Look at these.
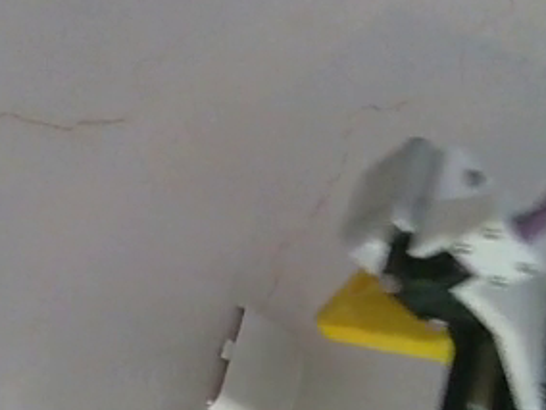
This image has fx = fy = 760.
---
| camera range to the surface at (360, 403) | 381 millimetres |
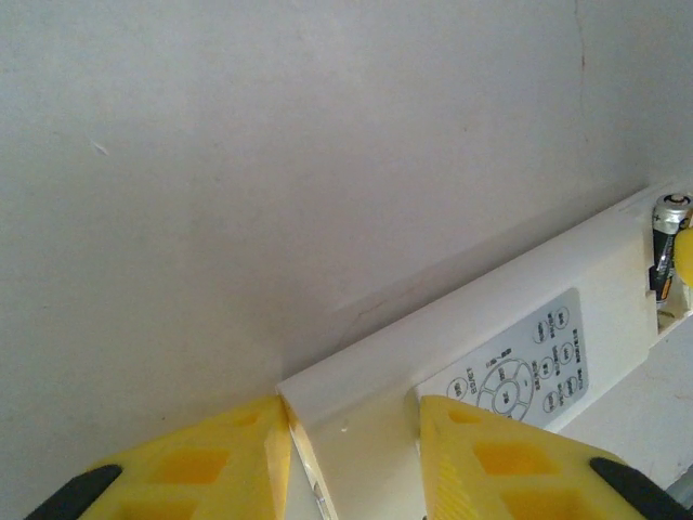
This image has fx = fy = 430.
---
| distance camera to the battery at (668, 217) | 131 millimetres |
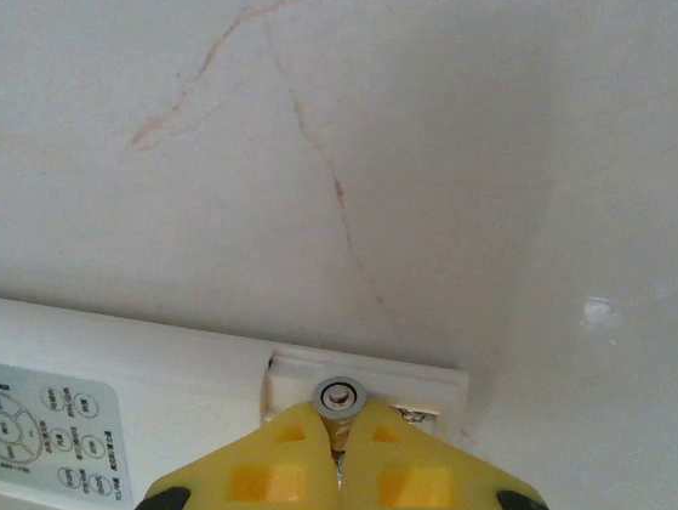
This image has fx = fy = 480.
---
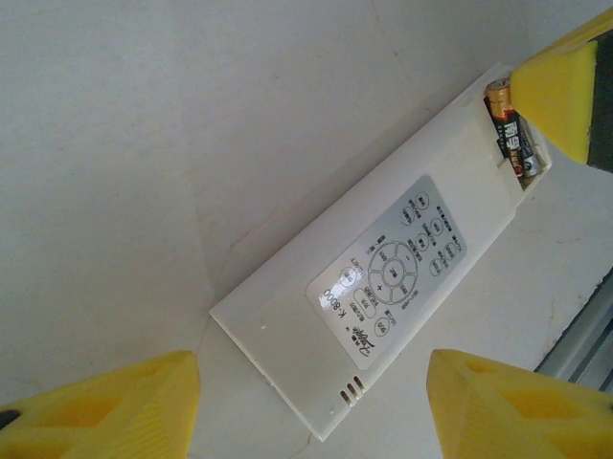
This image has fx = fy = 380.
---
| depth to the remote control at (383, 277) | 119 millimetres |
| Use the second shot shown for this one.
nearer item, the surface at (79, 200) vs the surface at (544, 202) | the surface at (79, 200) |
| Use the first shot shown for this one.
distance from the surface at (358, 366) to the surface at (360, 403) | 19 millimetres |
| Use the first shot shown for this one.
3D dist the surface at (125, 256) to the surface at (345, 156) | 172 millimetres |
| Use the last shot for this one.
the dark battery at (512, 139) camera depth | 152 millimetres |
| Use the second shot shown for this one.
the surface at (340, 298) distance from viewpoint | 101 millimetres |
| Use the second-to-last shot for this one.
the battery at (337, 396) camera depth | 85 millimetres |
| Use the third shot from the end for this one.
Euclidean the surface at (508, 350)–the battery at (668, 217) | 74 millimetres |
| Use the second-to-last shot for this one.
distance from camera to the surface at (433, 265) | 85 millimetres |
